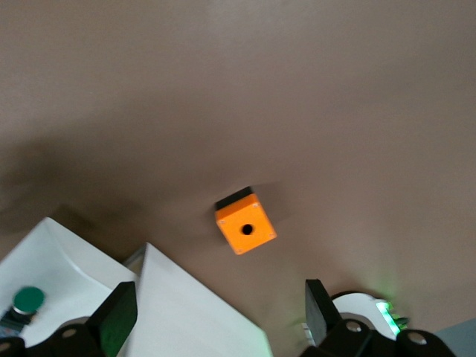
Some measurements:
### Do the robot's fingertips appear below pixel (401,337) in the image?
no

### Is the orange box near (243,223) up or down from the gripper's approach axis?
down

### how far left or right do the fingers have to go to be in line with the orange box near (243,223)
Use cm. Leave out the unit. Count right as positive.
+2.0

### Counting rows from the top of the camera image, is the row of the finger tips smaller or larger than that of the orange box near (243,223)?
larger

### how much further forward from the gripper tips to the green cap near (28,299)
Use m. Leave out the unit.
0.238

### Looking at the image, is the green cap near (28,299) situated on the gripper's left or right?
left

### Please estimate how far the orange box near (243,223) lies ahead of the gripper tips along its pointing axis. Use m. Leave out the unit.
0.296

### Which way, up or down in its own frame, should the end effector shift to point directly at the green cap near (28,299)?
down

